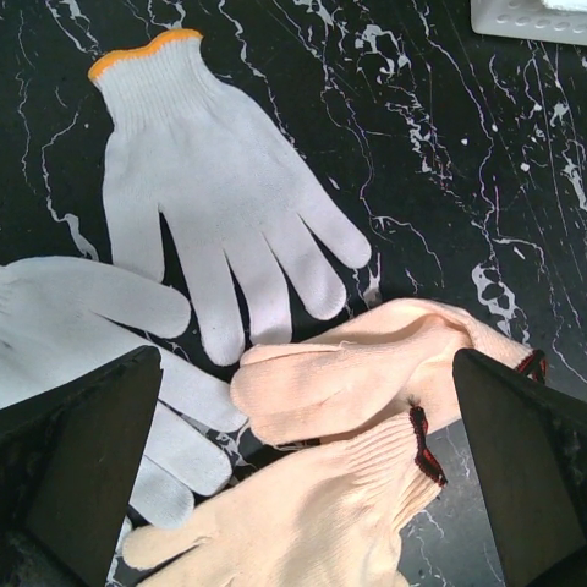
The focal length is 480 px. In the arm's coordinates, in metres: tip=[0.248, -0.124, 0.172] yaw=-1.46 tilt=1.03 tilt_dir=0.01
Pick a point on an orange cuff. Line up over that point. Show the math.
Orange cuff: pixel (184, 33)
Spot straight below the gripper: (271, 364)
Gap right in the image ≈ -0.061 m
Gap up in the image ≈ 0.215 m
Image right, in the arm's axes = (cos(yaw), sin(yaw)) = (cos(-1.46), sin(-1.46)) = (0.111, -0.994)
Image up, in the arm's axes = (-sin(yaw), cos(yaw)) = (0.994, 0.111)
Move = gap right × image right + gap up × image up = -0.061 × (0.111, -0.994) + 0.215 × (0.994, 0.111) = (0.207, 0.084) m
New position = tip + move = (0.248, -0.124) + (0.207, 0.084) = (0.455, -0.040) m
Distance to move = √(0.207² + 0.084²) = 0.223 m
Lined up already (within 0.02 m)? 0.223 ≥ 0.02, so no
